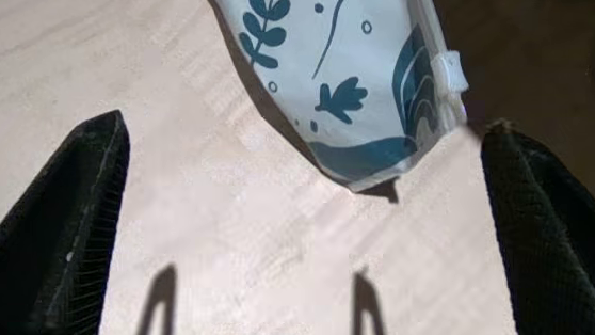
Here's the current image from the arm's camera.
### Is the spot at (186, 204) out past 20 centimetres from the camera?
yep

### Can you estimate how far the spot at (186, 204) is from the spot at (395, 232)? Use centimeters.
8.4 centimetres

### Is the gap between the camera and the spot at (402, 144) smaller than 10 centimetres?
nope

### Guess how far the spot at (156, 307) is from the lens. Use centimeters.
25.9 centimetres

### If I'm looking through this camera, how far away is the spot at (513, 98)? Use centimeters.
30.2 centimetres

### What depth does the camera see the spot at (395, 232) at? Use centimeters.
27.9 centimetres

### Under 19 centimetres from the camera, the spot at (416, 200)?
nope

